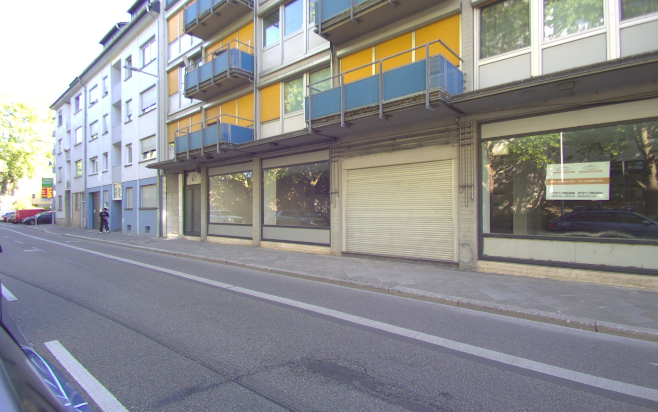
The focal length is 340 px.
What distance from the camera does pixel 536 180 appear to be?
13.6 m

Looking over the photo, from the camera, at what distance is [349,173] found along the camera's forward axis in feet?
33.9

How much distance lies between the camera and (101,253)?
13.3 metres

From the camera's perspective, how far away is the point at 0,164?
229 feet

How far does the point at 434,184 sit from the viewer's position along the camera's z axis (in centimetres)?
857

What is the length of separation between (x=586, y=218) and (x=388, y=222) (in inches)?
563

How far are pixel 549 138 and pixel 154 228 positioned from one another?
19.1m

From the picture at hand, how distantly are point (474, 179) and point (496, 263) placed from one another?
1.86m

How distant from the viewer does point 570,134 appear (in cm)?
723

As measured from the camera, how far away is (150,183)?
1977 centimetres

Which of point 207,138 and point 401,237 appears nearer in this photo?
point 401,237

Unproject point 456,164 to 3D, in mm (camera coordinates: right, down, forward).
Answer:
(3174, -939, 8193)

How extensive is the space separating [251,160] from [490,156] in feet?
28.4

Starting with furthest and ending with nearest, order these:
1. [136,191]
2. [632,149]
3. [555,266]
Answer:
1. [136,191]
2. [632,149]
3. [555,266]

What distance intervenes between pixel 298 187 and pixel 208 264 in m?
10.3

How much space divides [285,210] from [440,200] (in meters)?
12.2

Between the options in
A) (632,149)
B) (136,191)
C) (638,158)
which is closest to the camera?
(632,149)

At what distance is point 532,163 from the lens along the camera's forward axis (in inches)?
459

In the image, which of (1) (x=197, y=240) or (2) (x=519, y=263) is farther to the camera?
(1) (x=197, y=240)

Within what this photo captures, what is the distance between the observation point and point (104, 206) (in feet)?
85.3

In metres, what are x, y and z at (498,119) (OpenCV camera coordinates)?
(3.85, -1.83, 7.56)

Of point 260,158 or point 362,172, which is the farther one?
point 260,158

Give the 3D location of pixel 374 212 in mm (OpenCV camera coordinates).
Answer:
(1446, 205, 9701)
